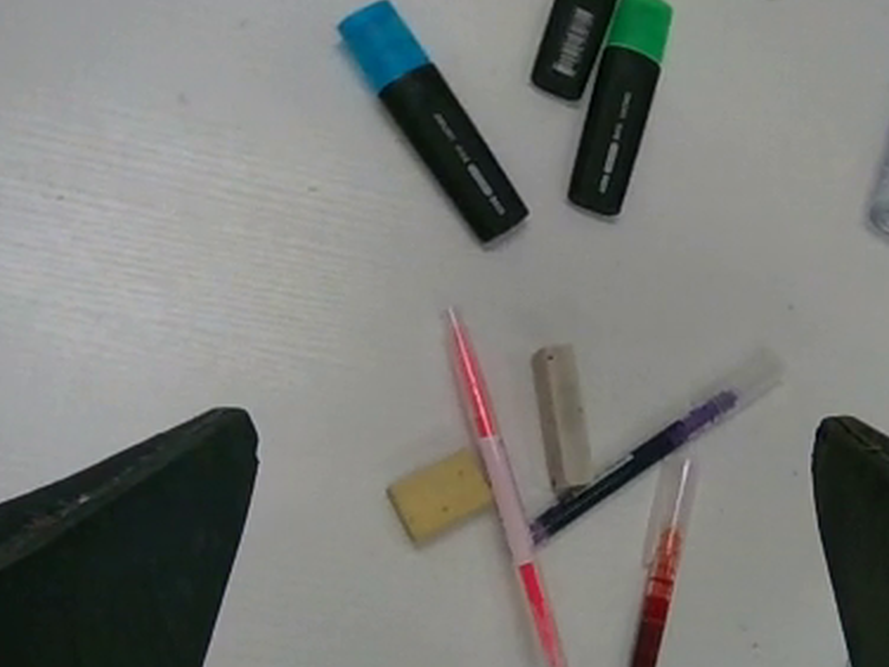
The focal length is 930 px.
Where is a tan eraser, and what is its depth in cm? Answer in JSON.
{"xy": [443, 493], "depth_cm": 33.3}
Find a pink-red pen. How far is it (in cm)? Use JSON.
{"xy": [469, 374], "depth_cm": 35.2}
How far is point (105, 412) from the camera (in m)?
0.313
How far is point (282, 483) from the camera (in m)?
0.327
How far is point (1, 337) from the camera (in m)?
0.308
